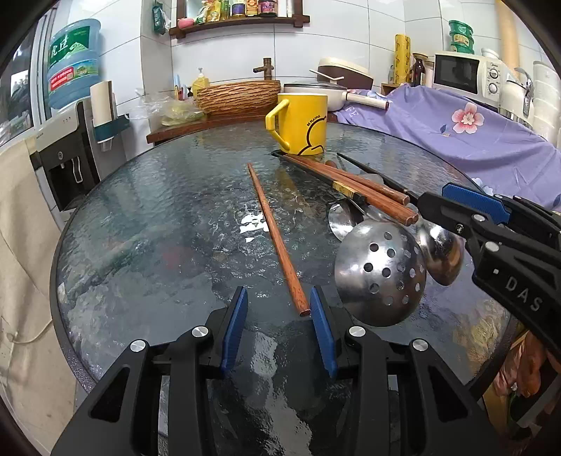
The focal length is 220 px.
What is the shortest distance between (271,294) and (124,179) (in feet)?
1.22

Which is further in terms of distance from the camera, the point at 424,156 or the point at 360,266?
the point at 424,156

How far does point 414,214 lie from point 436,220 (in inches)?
0.68

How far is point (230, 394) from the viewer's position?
0.09 m

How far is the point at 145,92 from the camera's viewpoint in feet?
2.04

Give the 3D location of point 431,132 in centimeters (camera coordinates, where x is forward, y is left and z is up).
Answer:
(62.0, -59.7, 41.1)

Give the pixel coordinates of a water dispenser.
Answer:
(66, 154)

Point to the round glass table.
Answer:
(157, 228)

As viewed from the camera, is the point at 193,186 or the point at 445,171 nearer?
the point at 193,186

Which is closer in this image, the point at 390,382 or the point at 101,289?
the point at 390,382

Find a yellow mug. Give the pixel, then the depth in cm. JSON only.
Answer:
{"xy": [303, 122], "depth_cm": 30.1}

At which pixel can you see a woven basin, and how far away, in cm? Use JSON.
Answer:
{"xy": [238, 94], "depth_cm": 69.0}

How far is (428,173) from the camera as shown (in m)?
0.30

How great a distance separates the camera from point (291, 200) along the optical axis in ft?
0.74

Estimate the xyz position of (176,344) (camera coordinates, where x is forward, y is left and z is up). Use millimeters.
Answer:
(65, 38, -40)

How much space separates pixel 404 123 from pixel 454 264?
2.591ft

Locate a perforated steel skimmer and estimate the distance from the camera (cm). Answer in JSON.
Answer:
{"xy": [380, 274], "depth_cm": 10.4}

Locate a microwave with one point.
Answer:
(462,75)

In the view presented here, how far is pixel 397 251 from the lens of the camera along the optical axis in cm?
10.6

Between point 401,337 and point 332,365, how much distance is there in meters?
0.07

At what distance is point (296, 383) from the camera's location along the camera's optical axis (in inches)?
3.60

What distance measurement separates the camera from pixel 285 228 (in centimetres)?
18.9

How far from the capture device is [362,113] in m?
0.74
